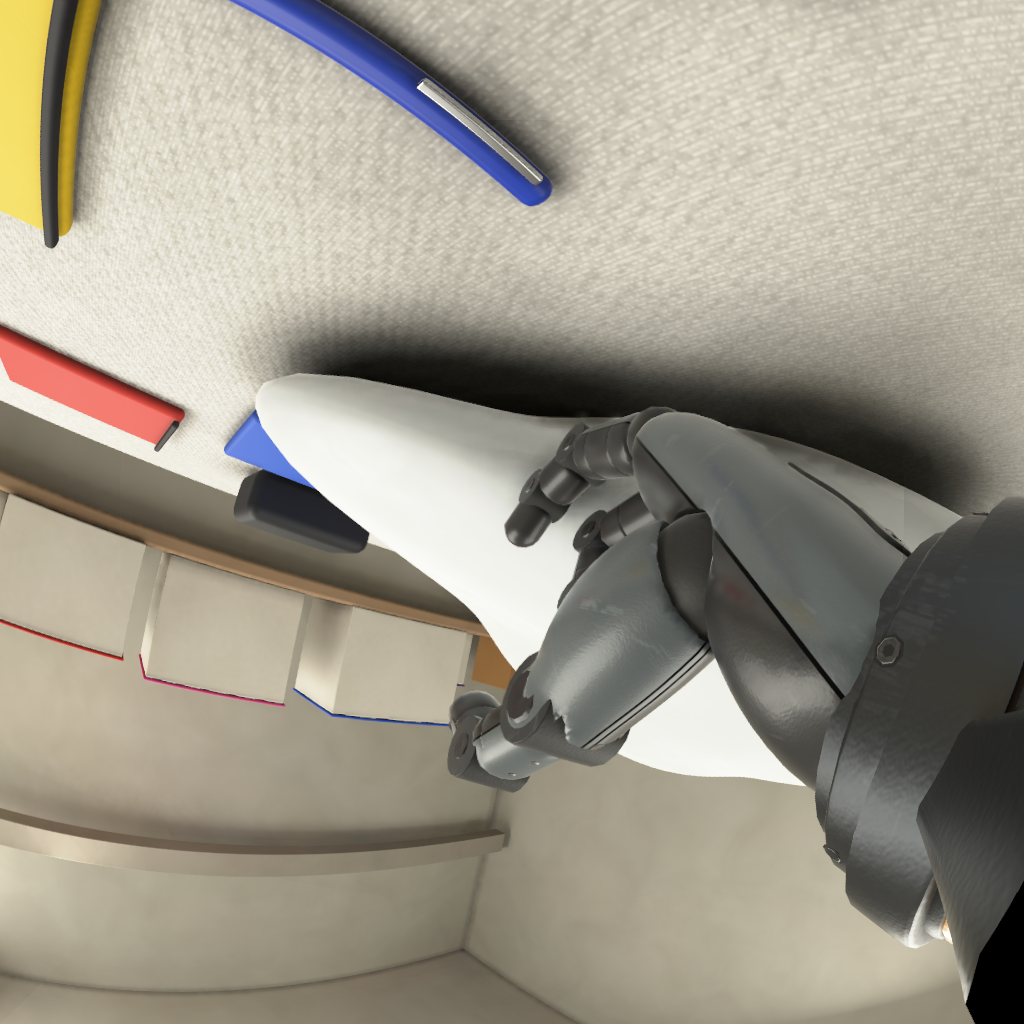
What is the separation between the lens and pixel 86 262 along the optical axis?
0.651ft

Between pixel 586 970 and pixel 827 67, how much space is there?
305.6 cm

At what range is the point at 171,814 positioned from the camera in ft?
4.653

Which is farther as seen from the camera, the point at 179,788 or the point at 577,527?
the point at 179,788

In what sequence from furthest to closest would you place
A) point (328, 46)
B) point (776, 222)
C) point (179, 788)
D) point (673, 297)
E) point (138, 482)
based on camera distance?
point (179, 788), point (138, 482), point (673, 297), point (776, 222), point (328, 46)

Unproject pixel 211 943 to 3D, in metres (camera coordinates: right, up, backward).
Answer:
(-1.366, -1.961, -1.361)

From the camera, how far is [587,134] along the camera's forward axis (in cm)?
12.4

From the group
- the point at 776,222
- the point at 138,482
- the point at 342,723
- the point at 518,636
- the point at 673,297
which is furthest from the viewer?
the point at 342,723

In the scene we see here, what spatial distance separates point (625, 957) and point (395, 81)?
9.451 ft

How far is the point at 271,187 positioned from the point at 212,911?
8.494ft

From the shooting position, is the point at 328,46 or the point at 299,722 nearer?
the point at 328,46

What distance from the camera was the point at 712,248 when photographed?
15.8 centimetres

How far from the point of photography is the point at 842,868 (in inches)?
1.80

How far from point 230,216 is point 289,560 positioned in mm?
1233

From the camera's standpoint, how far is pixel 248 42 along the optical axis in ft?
0.298

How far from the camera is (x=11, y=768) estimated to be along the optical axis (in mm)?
981

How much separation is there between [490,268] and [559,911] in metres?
2.925

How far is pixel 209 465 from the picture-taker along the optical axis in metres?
0.631

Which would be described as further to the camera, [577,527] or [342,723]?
[342,723]

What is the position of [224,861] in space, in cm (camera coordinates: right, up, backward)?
(-112.9, -137.2, -139.1)

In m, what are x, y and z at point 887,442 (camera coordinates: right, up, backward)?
(0.233, 0.043, -0.247)

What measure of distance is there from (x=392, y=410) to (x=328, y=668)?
1.274m

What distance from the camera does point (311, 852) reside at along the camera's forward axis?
1672mm
